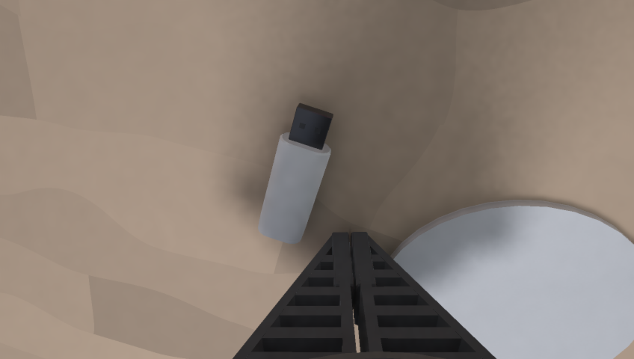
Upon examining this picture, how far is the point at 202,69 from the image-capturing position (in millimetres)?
124

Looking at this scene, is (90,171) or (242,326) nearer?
(90,171)

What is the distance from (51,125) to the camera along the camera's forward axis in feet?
0.473

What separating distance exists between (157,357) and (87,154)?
0.127m

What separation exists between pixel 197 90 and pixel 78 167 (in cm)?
6.7

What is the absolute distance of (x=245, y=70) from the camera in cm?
12.2

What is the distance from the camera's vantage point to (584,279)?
0.448 ft

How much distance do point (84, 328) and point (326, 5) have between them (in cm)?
21.4

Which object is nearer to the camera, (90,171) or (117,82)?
(117,82)

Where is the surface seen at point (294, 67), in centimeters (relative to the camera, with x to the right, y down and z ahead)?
(-0.7, -3.6, 11.9)

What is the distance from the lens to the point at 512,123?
117 millimetres

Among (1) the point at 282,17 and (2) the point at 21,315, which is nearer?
(1) the point at 282,17

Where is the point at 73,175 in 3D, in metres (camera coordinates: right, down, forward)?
(-0.102, -0.002, 0.155)

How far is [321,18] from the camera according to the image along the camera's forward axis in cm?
11.1

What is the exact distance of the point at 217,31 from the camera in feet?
0.385

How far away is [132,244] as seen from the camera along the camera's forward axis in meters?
0.169

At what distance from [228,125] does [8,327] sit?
0.670 feet
